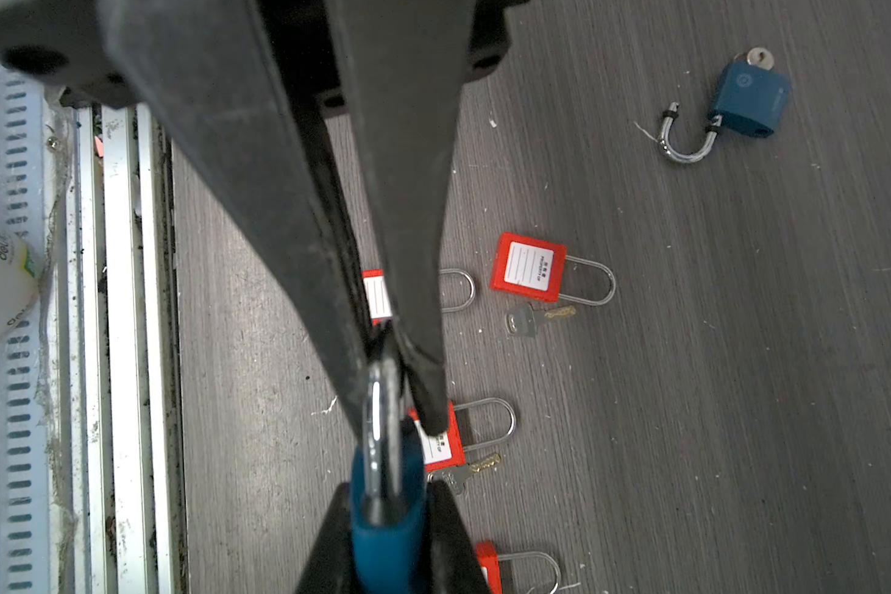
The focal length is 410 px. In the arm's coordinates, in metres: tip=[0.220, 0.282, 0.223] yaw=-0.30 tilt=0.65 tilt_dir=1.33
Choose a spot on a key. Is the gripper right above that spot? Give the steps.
Key: pixel (525, 318)
Spot straight below the gripper: (402, 395)
Error right in the picture ~ 0.092 m
Error up in the picture ~ 0.051 m
Picture right, in the arm's axes = (cos(yaw), sin(yaw)) = (cos(-0.30), sin(-0.30)) = (0.955, -0.296)
Picture up, in the arm's axes = (-sin(yaw), cos(yaw)) = (0.296, 0.955)
Move = error right * picture right + error up * picture up = 0.092 * (0.955, -0.296) + 0.051 * (0.296, 0.955) = (0.103, 0.021) m
Goal = tip + move = (0.220, 0.282) + (0.103, 0.021) = (0.323, 0.303) m
Distance to move = sqrt(0.103**2 + 0.021**2) = 0.105 m
Lined up (within 0.02 m)? 0.105 >= 0.02, so no
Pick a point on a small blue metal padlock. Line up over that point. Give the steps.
Small blue metal padlock: pixel (752, 92)
Spot straight below the gripper: (402, 395)
Error right in the picture ~ 0.259 m
Error up in the picture ~ 0.202 m
Picture right, in the arm's axes = (cos(yaw), sin(yaw)) = (cos(-0.30), sin(-0.30)) = (0.955, -0.296)
Picture up, in the arm's axes = (-sin(yaw), cos(yaw)) = (0.296, 0.955)
Move = error right * picture right + error up * picture up = 0.259 * (0.955, -0.296) + 0.202 * (0.296, 0.955) = (0.307, 0.116) m
Goal = tip + move = (0.220, 0.282) + (0.307, 0.116) = (0.527, 0.398) m
Distance to move = sqrt(0.307**2 + 0.116**2) = 0.328 m
Lined up before the move (within 0.02 m)? 0.328 >= 0.02, so no
